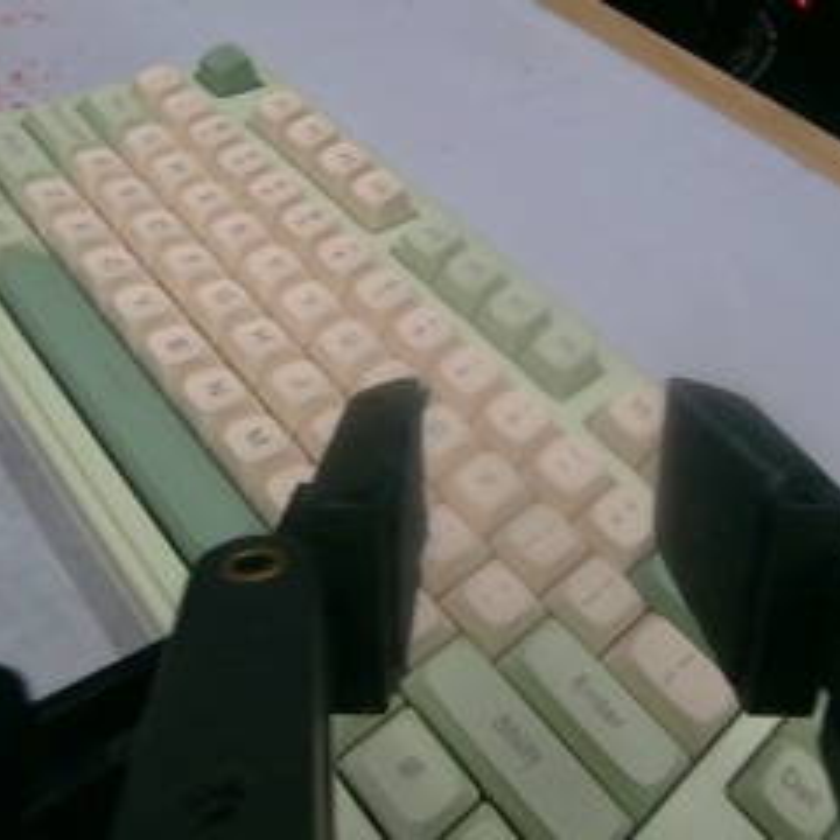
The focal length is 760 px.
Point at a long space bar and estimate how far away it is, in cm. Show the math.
Location: (169, 470)
Edge pixels: (89, 423), (149, 380)
Size in pixels = √((149 − 89)² + (423 − 380)²) = 74 px
Real size ≈ 1.7 cm
Depth = focal length × real size ÷ size in pixels = 760 × 1.7 ÷ 74 = 17.5 cm
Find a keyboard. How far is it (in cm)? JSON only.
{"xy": [197, 271], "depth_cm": 21.6}
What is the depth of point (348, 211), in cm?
24.8
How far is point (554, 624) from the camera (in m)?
0.167
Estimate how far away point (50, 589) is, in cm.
18.0
